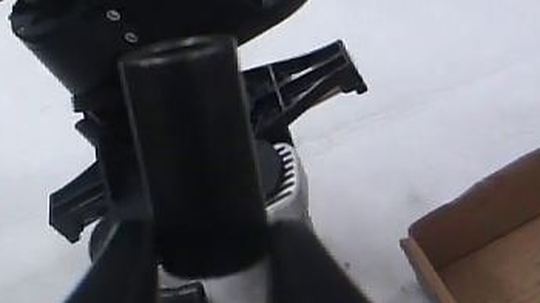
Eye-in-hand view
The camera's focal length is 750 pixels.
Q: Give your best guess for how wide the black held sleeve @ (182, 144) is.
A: The black held sleeve @ (182, 144) has a width of 17 millimeters.
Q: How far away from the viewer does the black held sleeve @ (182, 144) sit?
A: Along the camera's viewing axis, the black held sleeve @ (182, 144) is 111 millimeters out.
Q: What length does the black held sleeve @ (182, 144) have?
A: Along its longest axis, the black held sleeve @ (182, 144) measures 36 millimeters.
